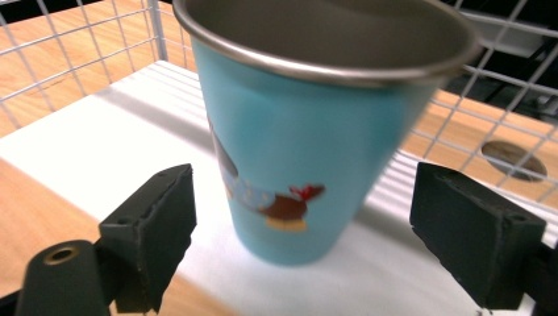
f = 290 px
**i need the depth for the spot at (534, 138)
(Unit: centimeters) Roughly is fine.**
Approximately 27 cm.

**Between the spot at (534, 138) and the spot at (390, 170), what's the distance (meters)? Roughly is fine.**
Roughly 0.18 m.

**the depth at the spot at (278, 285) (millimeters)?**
I'd say 140 mm.

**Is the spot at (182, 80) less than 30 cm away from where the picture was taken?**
Yes

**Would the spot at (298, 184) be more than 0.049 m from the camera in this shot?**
Yes

